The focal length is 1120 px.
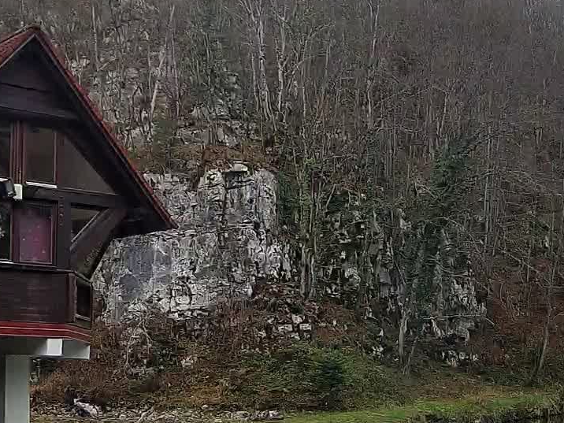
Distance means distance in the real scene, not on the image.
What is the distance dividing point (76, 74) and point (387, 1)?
17.7m

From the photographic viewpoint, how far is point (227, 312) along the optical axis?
156ft

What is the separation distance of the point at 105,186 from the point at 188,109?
118 feet

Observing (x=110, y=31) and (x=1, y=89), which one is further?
(x=110, y=31)

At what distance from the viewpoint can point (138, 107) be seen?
56.9 metres

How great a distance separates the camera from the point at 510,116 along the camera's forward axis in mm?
61393

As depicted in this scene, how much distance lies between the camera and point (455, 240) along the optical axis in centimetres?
5466

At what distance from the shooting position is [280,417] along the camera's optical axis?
41538mm

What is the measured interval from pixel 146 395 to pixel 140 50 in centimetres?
2322

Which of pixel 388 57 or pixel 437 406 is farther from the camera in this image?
pixel 388 57

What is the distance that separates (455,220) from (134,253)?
1563cm

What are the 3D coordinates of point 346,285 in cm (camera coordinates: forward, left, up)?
(5160, -291, -338)

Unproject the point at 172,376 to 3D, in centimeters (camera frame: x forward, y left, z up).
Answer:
(4465, 440, -664)

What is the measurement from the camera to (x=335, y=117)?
54834mm

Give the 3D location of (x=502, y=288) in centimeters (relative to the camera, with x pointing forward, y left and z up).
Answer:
(5899, -1117, -398)

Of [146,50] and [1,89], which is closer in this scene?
[1,89]

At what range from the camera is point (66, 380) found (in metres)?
43.8

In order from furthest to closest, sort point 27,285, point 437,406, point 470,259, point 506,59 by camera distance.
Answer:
point 506,59 → point 470,259 → point 437,406 → point 27,285

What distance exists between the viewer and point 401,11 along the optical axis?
2518 inches

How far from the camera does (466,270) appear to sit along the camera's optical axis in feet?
181

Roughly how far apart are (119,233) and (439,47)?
42819 mm

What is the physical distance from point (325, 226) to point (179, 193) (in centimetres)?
705

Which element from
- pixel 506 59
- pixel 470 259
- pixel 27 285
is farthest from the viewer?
pixel 506 59
